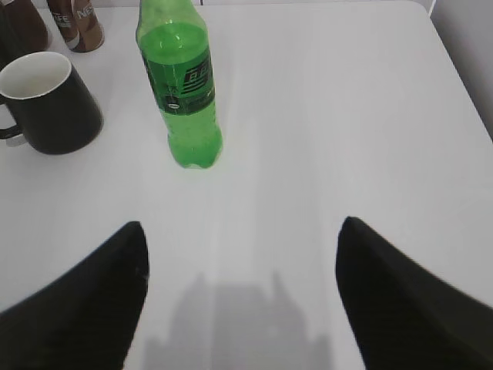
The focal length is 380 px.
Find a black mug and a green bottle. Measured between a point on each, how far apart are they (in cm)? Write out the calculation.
Black mug: at (51, 105), depth ~ 40.8 cm
Green bottle: at (172, 31), depth ~ 28.8 cm
Offset across the image ~ 15.7 cm
Depth offset = 40.8 - 28.8 = 12.0 cm
Distance = sqrt(offset across the image**2 + depth offset**2) = sqrt(15.7**2 + 12.0**2) = 19.8 cm
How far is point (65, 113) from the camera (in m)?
0.422
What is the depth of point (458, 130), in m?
0.444
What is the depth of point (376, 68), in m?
0.518
